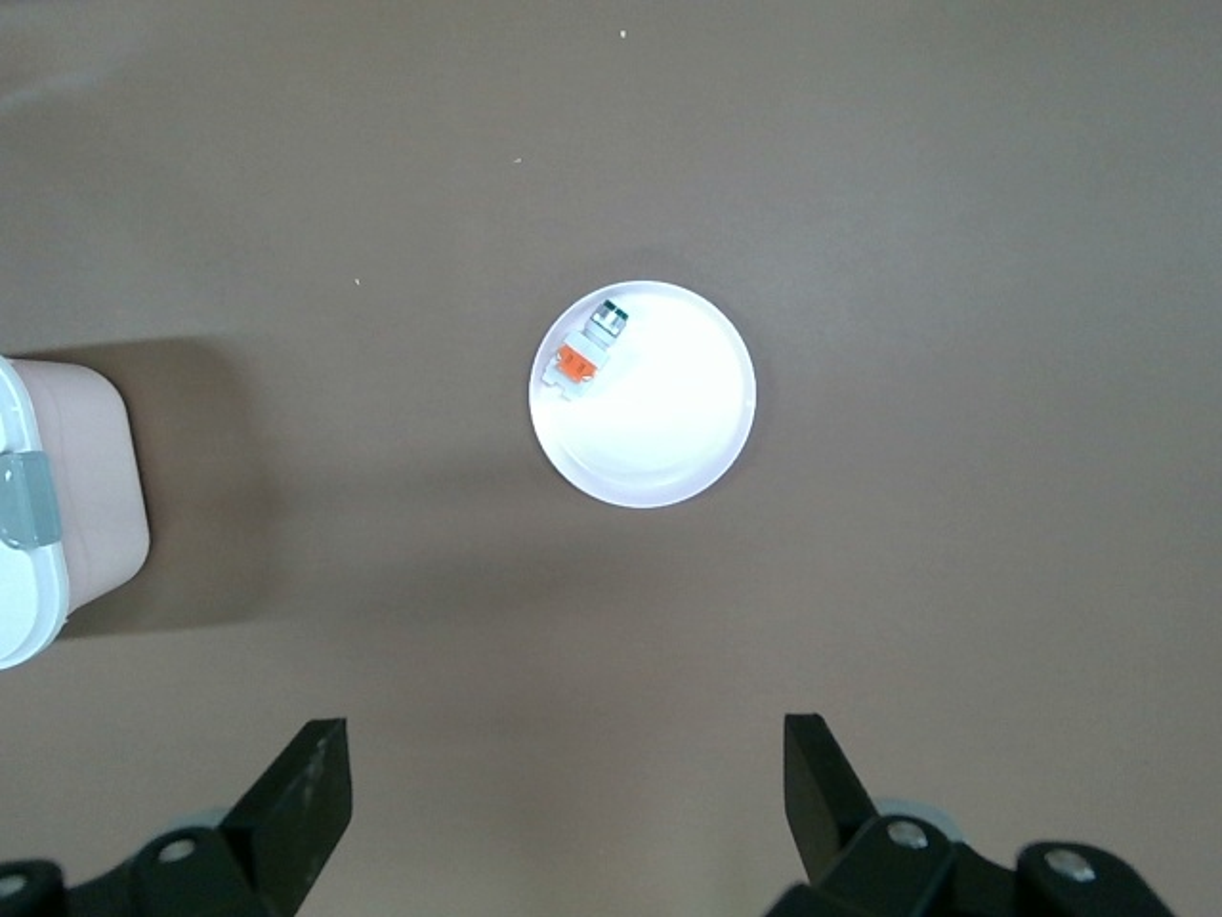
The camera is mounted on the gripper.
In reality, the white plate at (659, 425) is 18.5 centimetres wide.
